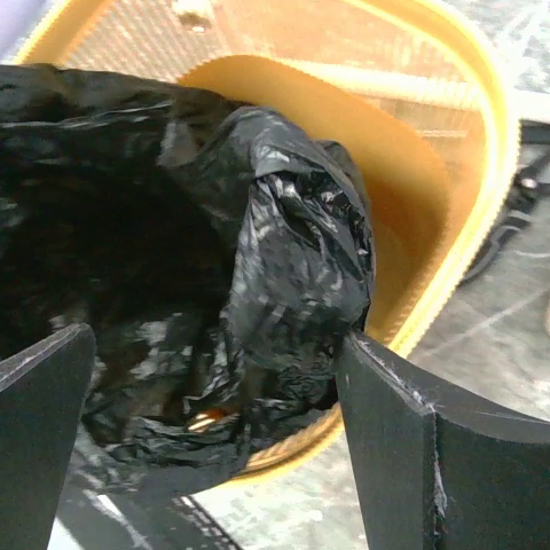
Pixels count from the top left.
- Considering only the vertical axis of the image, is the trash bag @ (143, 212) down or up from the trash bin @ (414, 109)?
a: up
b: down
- b
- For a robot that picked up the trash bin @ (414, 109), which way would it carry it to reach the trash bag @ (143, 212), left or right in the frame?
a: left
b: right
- a
